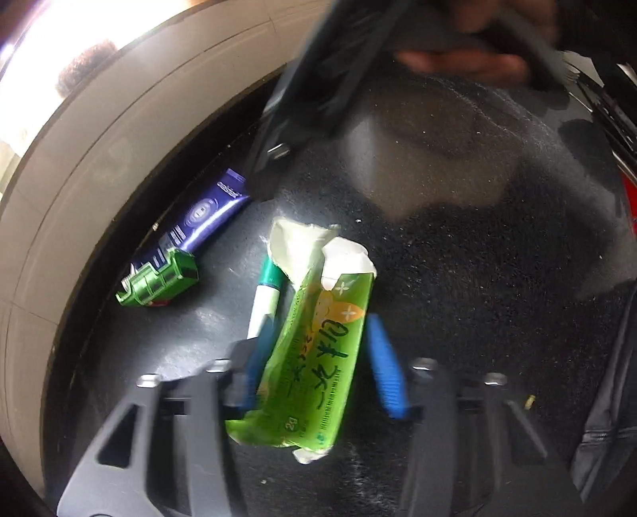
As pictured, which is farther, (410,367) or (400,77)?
(400,77)

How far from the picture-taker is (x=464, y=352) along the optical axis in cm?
12.1

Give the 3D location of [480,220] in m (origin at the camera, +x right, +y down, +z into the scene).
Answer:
(0.122, -0.028, 0.154)

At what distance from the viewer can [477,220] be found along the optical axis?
0.155 m

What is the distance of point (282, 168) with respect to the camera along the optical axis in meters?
0.108

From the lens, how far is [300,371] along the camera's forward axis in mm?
110

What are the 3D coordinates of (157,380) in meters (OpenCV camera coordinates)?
(-0.062, 0.047, 0.069)

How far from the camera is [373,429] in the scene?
11.4 cm

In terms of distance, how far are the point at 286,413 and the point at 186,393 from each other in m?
0.048

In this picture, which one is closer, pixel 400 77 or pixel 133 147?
pixel 133 147

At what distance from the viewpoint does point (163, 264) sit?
153mm

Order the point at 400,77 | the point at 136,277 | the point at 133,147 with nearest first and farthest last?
the point at 136,277 → the point at 133,147 → the point at 400,77

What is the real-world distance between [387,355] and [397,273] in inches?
2.82

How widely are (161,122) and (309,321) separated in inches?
9.40

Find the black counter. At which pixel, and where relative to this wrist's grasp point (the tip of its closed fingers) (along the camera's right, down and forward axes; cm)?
[478,278], offset (10.6, -2.1, 0.7)

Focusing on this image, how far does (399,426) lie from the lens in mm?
111

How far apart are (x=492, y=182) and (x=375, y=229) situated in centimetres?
12.1

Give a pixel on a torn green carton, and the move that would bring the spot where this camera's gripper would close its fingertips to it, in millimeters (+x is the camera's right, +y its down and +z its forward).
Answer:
(319,358), offset (0, 15, -18)

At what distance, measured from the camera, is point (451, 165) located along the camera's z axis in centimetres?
18.0
